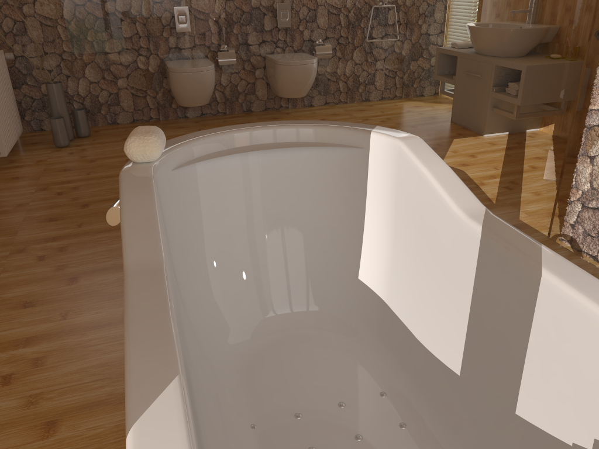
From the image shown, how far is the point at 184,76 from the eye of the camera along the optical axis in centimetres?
405

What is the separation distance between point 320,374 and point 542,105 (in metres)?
3.27

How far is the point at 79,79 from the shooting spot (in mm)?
4286

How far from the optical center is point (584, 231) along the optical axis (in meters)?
2.22

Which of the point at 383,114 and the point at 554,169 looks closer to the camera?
the point at 554,169

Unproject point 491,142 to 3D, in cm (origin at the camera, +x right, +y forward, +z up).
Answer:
(141, 382, 60)

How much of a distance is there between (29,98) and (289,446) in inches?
156

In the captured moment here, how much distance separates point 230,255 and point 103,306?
2.08 feet

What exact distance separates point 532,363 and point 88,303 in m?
1.61

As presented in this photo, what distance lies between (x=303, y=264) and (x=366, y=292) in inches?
9.4

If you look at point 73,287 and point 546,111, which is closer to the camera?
point 73,287

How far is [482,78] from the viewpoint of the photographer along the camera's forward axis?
12.8 feet

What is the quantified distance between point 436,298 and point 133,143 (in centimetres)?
90

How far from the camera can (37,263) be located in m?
2.31

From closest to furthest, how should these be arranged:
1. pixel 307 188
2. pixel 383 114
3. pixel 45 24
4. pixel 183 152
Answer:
1. pixel 183 152
2. pixel 307 188
3. pixel 45 24
4. pixel 383 114

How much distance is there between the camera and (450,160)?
3.48 m

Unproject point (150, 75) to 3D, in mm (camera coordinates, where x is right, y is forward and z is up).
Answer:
(-1278, 4435, 1278)

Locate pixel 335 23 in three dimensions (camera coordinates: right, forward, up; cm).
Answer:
(33, 473, 183)

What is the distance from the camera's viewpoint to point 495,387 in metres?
1.18

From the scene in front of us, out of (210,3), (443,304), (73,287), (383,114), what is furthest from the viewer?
(383,114)

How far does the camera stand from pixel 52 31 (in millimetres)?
4087

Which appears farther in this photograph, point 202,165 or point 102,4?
point 102,4

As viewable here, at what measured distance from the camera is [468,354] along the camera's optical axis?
1271mm
